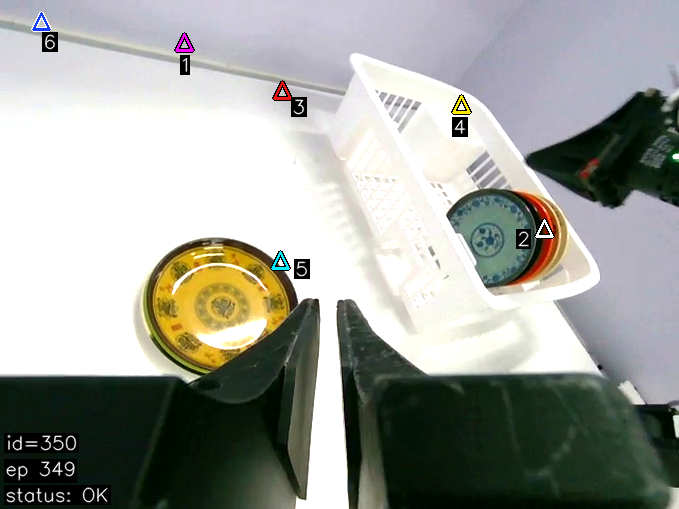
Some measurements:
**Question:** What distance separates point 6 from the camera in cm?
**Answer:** 52.5 cm

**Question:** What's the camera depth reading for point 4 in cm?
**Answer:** 73.6 cm

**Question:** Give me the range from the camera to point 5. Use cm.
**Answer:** 51.2 cm

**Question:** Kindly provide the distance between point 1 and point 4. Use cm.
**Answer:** 46.8 cm

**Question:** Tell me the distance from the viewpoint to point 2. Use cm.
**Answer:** 58.5 cm

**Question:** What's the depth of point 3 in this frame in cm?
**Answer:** 71.6 cm

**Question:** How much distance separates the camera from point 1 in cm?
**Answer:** 62.5 cm

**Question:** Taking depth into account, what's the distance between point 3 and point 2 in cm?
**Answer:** 48.1 cm

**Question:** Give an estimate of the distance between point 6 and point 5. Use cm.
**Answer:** 43.3 cm

